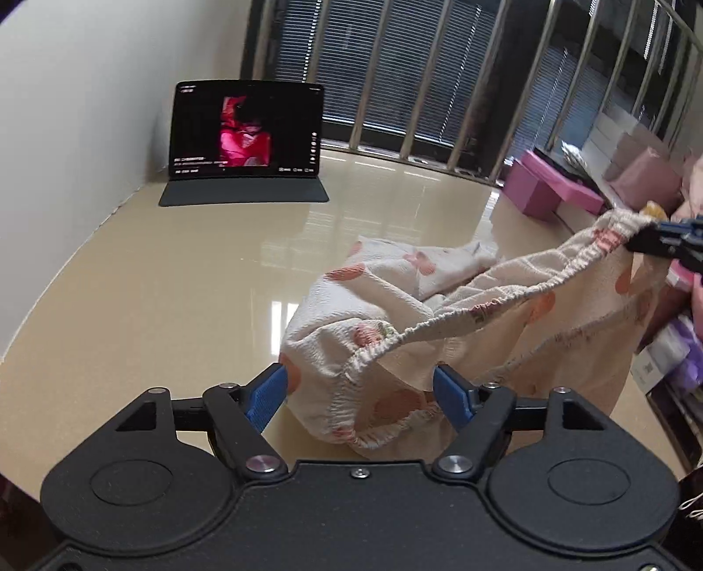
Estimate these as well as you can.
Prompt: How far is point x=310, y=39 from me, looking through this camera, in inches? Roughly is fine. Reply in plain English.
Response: Approximately 23 inches.

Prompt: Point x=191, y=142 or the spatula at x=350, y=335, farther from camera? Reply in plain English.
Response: I don't see the spatula anywhere in the frame.

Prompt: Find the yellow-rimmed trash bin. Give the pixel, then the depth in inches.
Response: I can't see the yellow-rimmed trash bin here.

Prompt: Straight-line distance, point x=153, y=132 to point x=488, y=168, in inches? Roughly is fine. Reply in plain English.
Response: Close to 31 inches.

